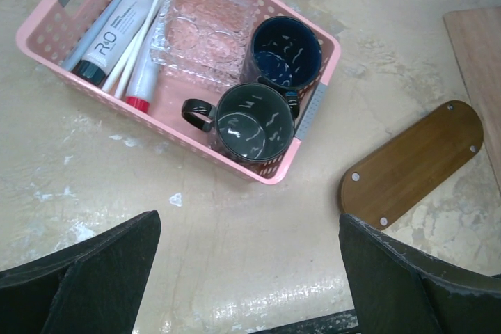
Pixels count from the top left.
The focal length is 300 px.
Does reaching the pink basket at (40,36) mean moving the hand left or right?
left
Does reaching the white tube at (119,26) mean moving the hand left or right?
left
How far does the arm still need to advance before the fingertips are even with the pink basket at (40,36)? Report lengths in m. Digits only.
0.214
If the end effector travels 0.7 m straight along where it's pointed, does it stop short of the white tube at (119,26)? True or false?
False.
